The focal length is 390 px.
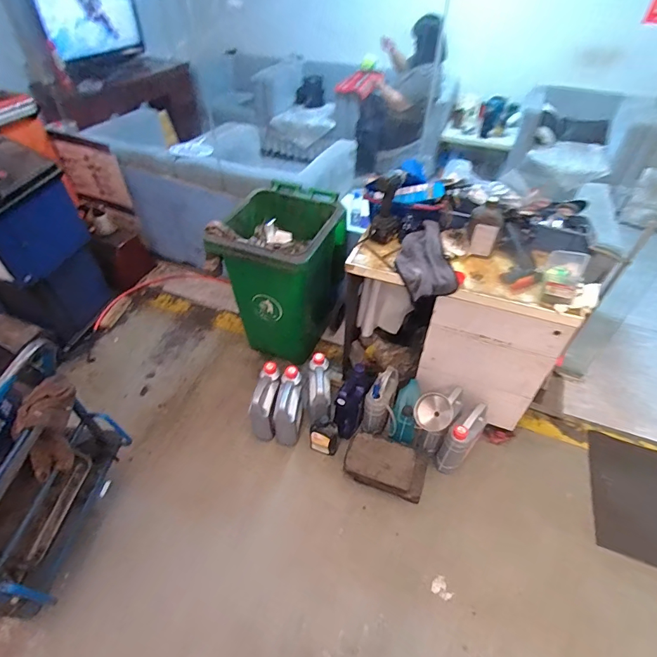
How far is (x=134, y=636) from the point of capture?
1.245 m

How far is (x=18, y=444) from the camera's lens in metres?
1.100

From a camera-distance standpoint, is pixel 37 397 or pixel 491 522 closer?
pixel 37 397

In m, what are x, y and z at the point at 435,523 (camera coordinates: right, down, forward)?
(0.410, 0.745, 1.496)

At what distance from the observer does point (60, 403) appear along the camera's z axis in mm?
1156

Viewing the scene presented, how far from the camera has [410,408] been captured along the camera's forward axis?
1592mm

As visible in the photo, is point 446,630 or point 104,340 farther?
point 104,340

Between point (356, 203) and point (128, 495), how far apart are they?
165.7 centimetres

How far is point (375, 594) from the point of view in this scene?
1.338 meters

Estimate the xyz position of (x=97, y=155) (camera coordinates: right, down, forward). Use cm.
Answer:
(-129.2, -97.2, 219.7)

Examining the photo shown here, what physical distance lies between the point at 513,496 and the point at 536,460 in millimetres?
185

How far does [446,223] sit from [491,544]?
1191 mm

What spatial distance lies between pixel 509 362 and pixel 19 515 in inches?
66.35

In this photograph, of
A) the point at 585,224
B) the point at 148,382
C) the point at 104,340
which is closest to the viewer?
the point at 585,224

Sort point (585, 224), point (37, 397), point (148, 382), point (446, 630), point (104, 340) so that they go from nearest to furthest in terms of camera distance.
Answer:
point (37, 397) < point (446, 630) < point (585, 224) < point (148, 382) < point (104, 340)

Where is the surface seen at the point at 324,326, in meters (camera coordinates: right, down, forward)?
(-0.022, -0.012, 2.139)

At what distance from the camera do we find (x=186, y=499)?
1.583m

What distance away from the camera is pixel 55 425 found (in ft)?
3.803

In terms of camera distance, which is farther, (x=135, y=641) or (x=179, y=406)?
(x=179, y=406)

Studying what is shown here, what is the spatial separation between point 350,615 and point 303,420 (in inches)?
29.10

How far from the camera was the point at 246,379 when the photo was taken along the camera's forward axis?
200.0cm

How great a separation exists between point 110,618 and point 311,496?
0.757 m

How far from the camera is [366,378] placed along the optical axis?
5.519 ft
